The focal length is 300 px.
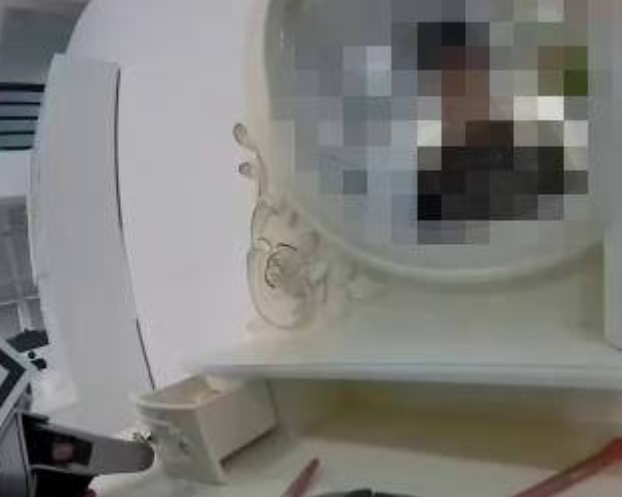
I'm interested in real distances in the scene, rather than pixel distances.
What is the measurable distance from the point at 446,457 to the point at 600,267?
20.5 cm

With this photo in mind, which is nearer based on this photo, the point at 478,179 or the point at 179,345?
the point at 478,179

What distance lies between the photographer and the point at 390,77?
34.1 cm

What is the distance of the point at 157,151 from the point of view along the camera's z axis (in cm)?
76.2

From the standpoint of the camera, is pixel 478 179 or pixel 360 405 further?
pixel 360 405

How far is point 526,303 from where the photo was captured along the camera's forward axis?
0.724 ft

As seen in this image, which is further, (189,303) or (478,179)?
(189,303)

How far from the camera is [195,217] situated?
24.20 inches

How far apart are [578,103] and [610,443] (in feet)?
0.939

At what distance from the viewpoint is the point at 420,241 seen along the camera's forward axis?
0.915 ft

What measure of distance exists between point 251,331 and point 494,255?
36.8 cm

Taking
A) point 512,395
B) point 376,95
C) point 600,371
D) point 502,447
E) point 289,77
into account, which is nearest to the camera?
point 600,371

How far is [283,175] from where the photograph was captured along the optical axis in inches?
15.87

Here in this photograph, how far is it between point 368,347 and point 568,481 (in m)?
0.195

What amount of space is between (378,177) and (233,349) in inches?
11.74

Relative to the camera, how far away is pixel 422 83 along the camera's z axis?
12.38 inches

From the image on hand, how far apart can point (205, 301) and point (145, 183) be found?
42.3cm

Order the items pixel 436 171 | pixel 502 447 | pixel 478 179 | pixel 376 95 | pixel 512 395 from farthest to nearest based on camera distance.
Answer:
pixel 376 95 > pixel 436 171 > pixel 478 179 > pixel 512 395 > pixel 502 447

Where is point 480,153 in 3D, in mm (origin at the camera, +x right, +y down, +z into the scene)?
(155, -100, 271)

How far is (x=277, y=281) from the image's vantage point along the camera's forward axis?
413mm

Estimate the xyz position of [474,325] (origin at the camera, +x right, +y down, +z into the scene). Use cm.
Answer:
(15.3, 6.7, 25.2)

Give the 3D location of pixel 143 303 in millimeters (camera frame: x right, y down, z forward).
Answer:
(-502, 137, 886)

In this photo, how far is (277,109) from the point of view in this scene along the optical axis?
0.425 meters
